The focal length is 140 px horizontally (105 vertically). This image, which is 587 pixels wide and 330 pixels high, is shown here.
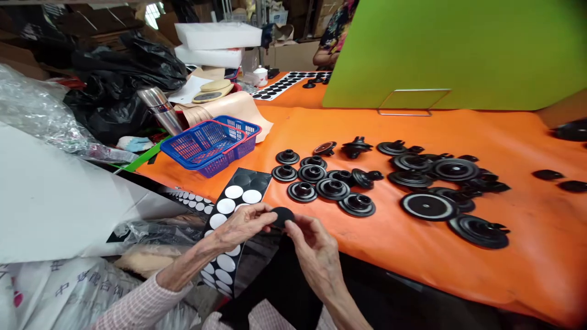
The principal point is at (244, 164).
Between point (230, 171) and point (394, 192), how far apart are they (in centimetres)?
37.7

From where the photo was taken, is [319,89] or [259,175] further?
[319,89]

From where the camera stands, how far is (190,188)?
0.39 metres

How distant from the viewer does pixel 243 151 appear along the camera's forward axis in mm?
423

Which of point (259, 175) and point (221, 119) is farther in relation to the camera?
point (221, 119)

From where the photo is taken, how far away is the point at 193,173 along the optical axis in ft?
1.37

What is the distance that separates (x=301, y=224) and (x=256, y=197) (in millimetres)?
120

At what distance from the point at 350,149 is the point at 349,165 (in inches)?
2.17

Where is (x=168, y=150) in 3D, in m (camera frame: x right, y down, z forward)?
(-0.191, -0.048, 0.358)

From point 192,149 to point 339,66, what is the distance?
582 mm

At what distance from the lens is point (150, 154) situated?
0.48 m

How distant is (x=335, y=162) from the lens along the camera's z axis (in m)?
0.39

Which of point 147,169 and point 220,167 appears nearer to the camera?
point 220,167

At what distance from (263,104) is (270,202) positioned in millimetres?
611

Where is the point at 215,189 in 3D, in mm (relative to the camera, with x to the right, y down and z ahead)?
(-75, 85, 367)

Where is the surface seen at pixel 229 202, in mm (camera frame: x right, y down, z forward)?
(-36, 117, 337)

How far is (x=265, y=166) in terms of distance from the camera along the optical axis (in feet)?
1.31

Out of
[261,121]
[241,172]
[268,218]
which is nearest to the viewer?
[268,218]

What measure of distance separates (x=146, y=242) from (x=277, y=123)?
2.821 feet

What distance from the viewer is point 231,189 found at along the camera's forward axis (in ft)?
1.17

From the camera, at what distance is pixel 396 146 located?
1.249 feet

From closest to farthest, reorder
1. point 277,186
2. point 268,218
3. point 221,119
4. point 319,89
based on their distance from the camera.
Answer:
point 268,218, point 277,186, point 221,119, point 319,89

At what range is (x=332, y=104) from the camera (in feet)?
1.79
